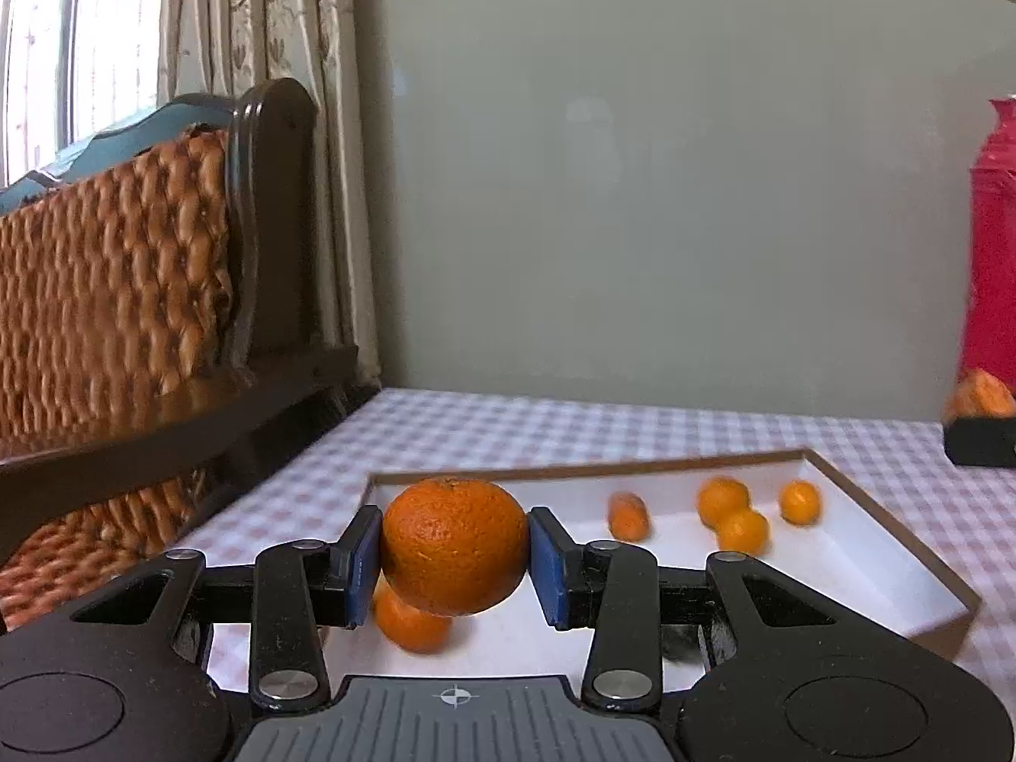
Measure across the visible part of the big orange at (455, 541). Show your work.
Real size ≈ 3.4 cm
Opposite edges: (455, 478), (455, 616)
Size in the image = 616 - 478 = 138 px
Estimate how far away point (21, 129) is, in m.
1.322
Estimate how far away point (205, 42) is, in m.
0.633
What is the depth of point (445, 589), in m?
0.125
